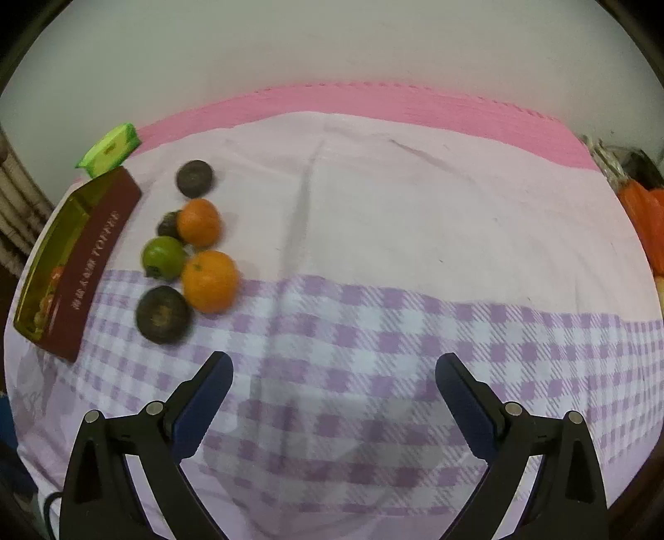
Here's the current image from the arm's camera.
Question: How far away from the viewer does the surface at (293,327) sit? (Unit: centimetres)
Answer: Its depth is about 14 centimetres.

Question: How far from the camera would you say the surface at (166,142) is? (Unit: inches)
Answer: Roughly 12 inches.

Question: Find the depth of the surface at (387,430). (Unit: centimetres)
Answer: Its depth is about 11 centimetres.

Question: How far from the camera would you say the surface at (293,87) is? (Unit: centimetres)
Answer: 33 centimetres.

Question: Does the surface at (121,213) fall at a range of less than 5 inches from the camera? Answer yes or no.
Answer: No.

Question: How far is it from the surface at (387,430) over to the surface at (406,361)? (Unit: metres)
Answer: ~0.04 metres

